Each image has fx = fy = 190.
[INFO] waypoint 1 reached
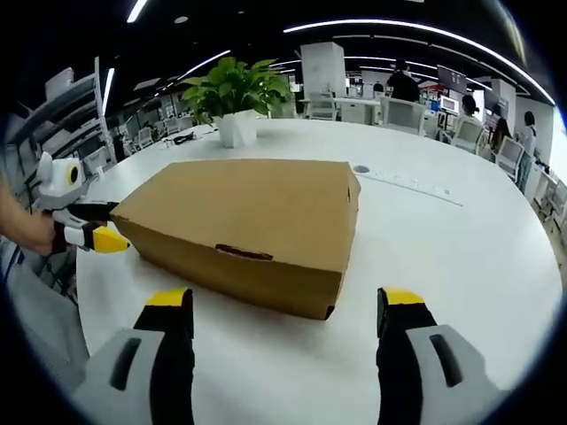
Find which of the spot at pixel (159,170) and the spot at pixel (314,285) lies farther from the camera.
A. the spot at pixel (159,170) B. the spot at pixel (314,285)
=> A
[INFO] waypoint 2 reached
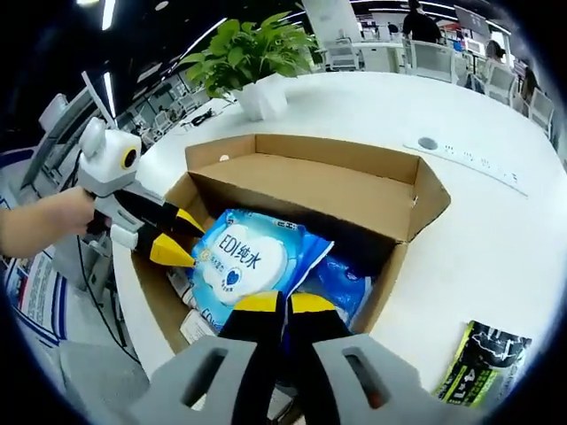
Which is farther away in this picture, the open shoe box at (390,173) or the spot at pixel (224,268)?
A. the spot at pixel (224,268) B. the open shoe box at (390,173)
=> B
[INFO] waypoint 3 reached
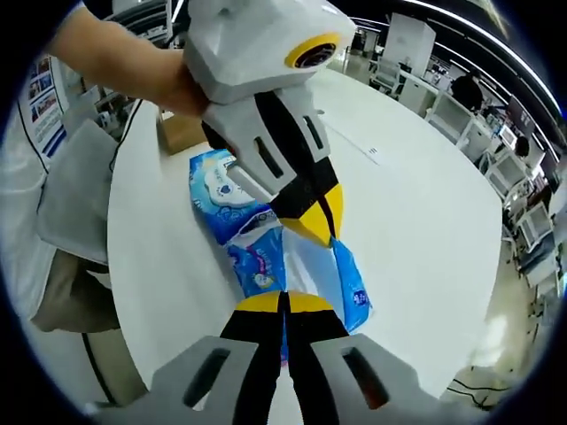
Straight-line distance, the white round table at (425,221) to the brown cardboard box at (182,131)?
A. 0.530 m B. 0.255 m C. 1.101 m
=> A
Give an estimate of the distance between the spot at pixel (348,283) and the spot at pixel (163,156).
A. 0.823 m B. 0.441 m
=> B
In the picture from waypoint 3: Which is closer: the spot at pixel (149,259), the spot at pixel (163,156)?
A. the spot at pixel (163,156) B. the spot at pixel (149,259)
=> B
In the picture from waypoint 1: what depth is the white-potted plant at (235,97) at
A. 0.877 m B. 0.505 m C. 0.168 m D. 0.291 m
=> B
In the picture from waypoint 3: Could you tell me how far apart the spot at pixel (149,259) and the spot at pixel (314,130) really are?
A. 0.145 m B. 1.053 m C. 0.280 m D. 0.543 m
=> C
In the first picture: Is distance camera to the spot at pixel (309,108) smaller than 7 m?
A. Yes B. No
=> A
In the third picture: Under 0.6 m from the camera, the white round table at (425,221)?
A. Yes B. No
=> A
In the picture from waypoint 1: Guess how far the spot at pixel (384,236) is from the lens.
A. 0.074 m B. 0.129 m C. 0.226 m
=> C
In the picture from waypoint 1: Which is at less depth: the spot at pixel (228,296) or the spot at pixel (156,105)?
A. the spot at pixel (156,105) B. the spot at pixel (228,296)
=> B
